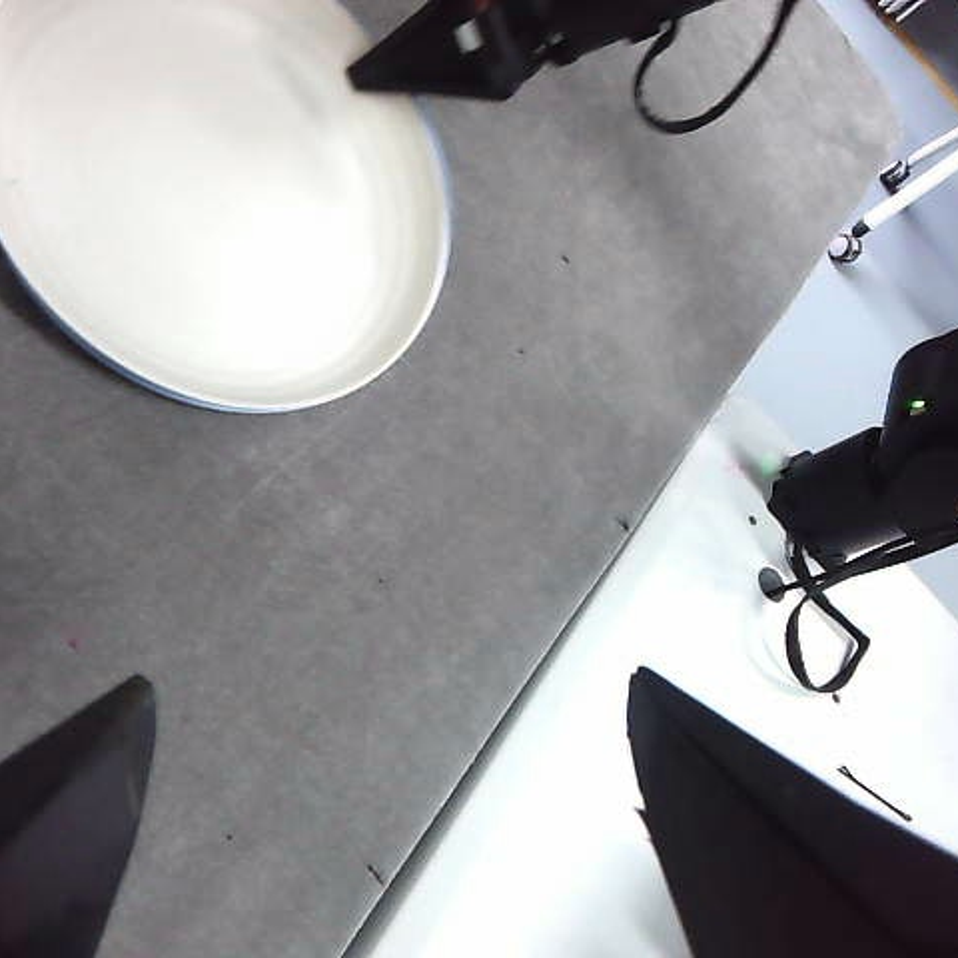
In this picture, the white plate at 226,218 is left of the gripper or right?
left

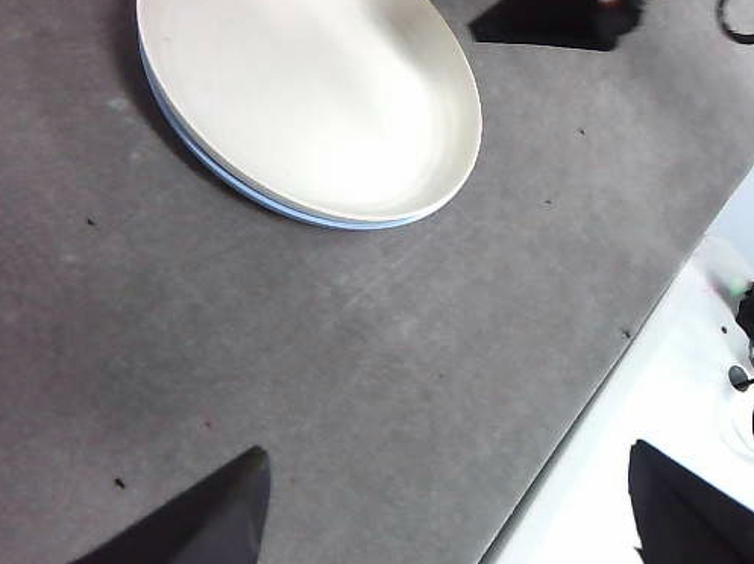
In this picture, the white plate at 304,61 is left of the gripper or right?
left

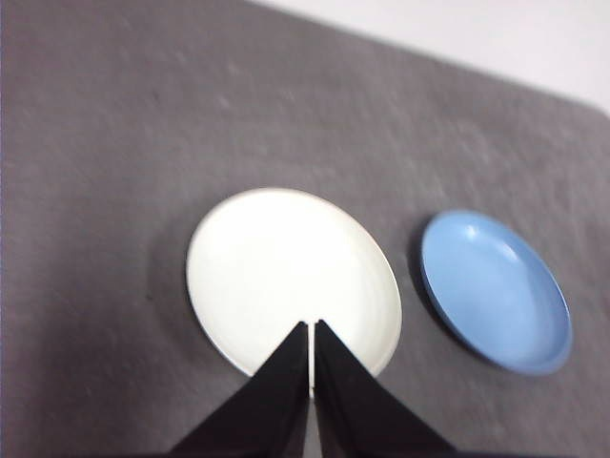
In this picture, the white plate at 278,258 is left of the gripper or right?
left

